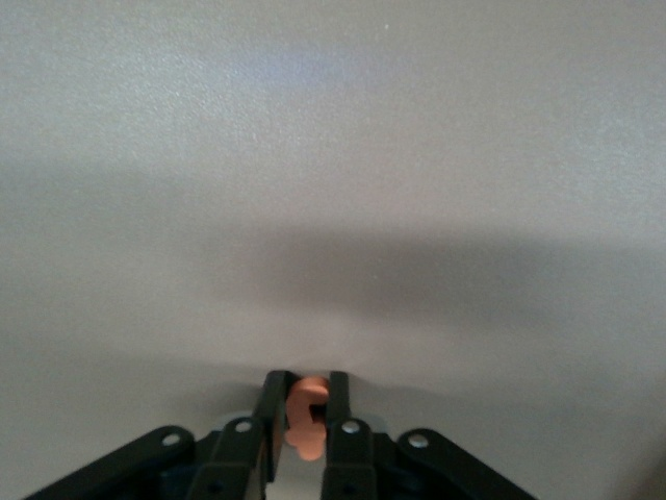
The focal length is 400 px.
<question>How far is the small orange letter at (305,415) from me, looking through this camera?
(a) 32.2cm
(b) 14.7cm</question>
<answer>b</answer>
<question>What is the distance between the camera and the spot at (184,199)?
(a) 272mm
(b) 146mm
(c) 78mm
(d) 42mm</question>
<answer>b</answer>
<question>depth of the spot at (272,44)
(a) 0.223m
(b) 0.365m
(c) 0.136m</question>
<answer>c</answer>
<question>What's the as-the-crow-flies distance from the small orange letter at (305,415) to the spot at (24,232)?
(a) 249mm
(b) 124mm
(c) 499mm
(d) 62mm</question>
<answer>b</answer>
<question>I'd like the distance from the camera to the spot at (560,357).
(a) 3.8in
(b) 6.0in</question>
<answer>b</answer>
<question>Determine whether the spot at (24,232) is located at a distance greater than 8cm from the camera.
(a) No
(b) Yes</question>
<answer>b</answer>
